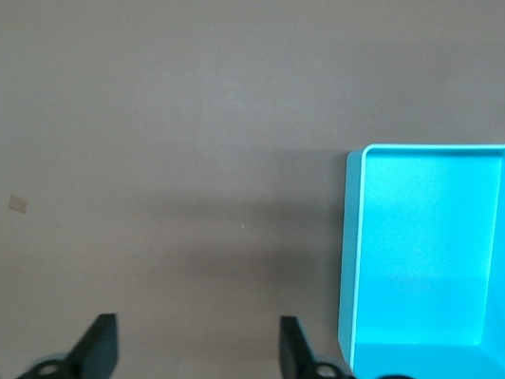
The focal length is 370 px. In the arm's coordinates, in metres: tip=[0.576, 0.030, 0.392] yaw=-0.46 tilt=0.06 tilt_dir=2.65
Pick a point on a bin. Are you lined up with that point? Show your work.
Bin: pixel (352, 255)
Where the gripper would land: (232, 208)
Error right in the image ≈ 0.161 m
Error up in the image ≈ -0.053 m
Image right, in the arm's axes = (cos(yaw), sin(yaw)) = (cos(-0.46), sin(-0.46)) = (0.896, -0.444)
Image up, in the arm's axes = (-sin(yaw), cos(yaw)) = (0.444, 0.896)
Move = error right · image right + error up · image up = 0.161 · (0.896, -0.444) + (-0.053) · (0.444, 0.896) = (0.121, -0.119) m
Goal = tip + move = (0.576, 0.030) + (0.121, -0.119) = (0.697, -0.089) m
Length of the move = √(0.121² + (-0.119)²) = 0.170 m
Lined up (within 0.02 m)? 0.170 ≥ 0.02, so no
